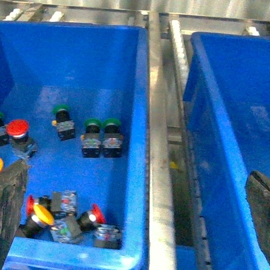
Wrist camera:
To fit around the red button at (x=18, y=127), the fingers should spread 0.041 m.
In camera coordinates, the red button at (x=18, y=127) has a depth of 0.512 m.
